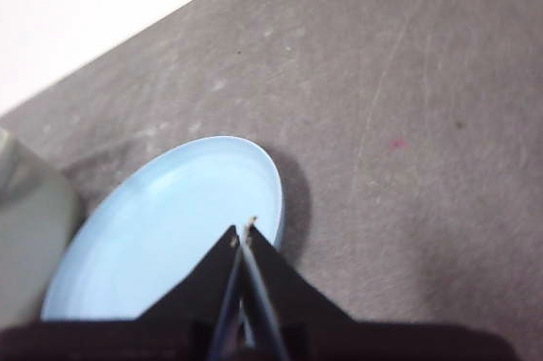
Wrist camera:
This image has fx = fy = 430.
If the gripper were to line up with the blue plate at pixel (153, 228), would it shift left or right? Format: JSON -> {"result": "left"}
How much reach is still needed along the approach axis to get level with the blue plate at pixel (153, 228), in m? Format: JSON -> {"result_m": 0.190}
